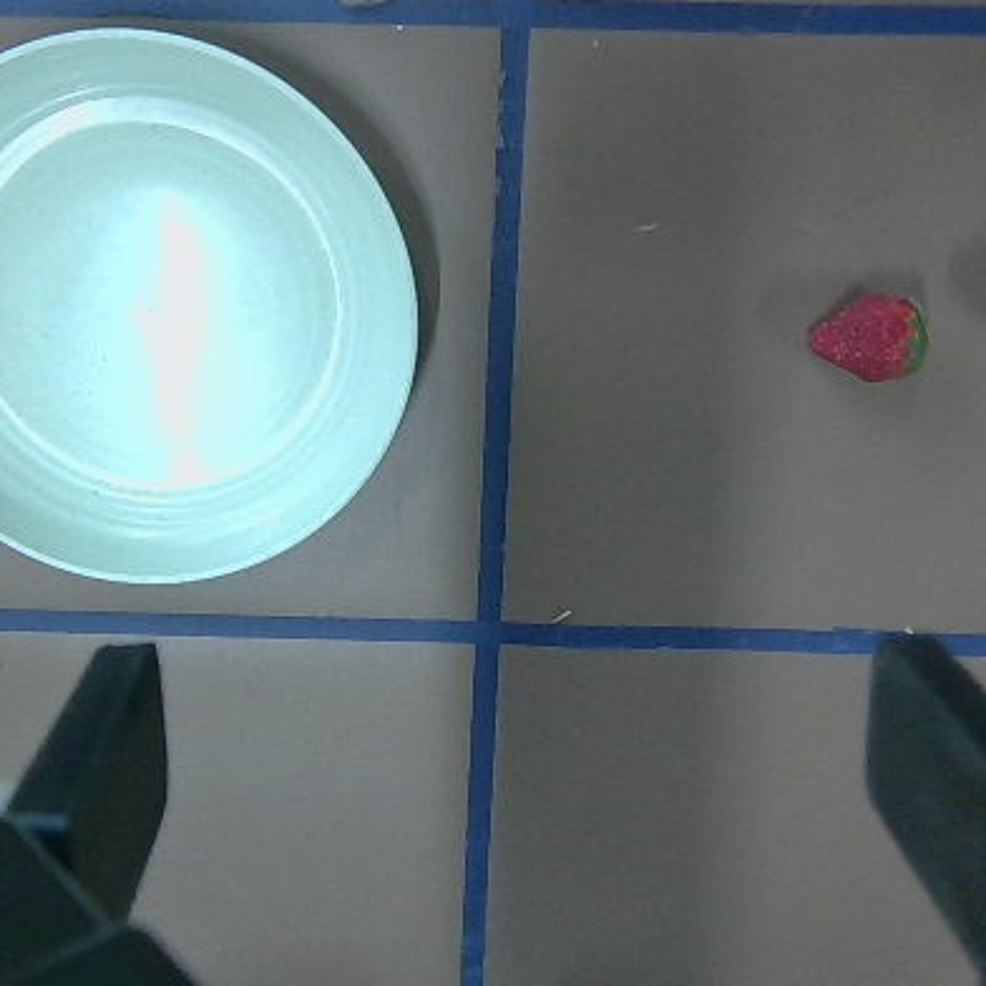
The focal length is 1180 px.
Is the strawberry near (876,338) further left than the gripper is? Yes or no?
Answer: no
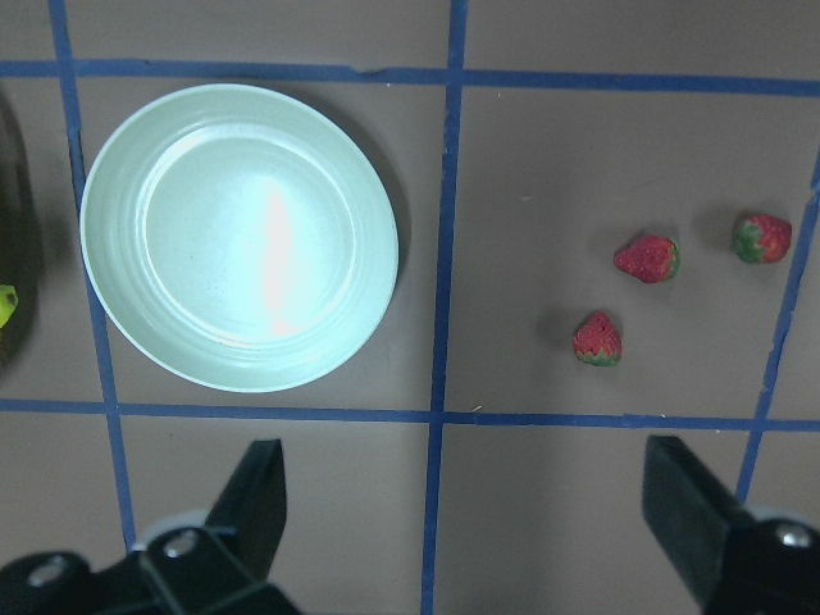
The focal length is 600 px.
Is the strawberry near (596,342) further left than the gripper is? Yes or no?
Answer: no
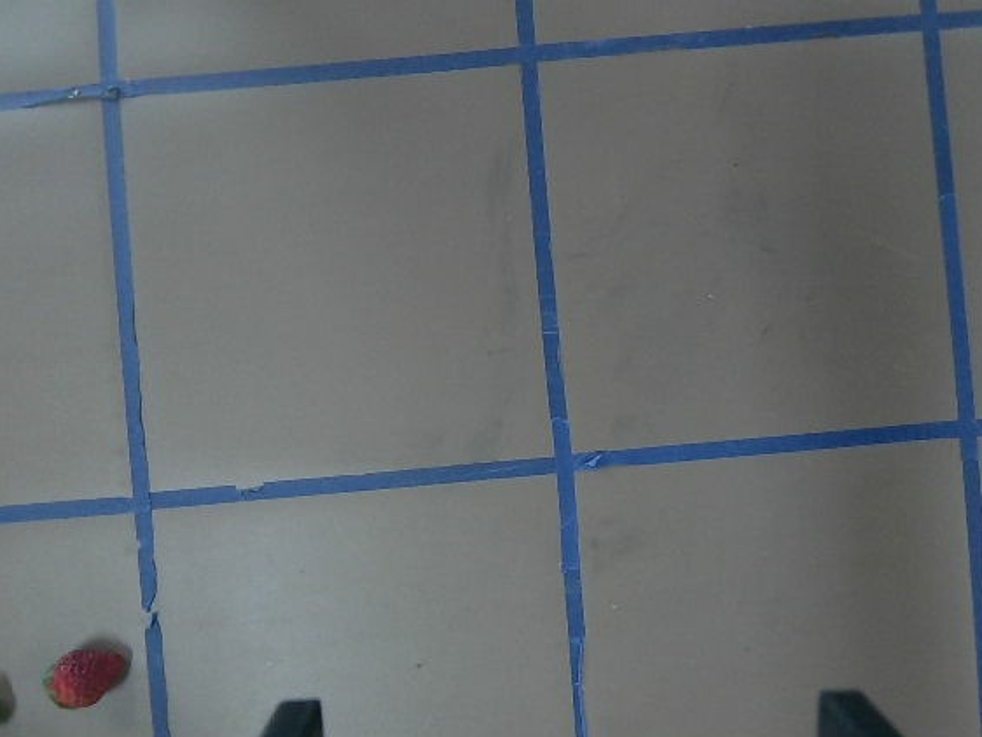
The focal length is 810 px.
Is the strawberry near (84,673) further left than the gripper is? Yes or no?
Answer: yes
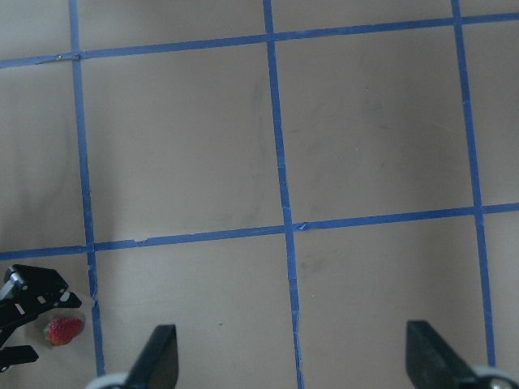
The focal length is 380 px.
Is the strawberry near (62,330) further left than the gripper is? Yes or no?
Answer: yes
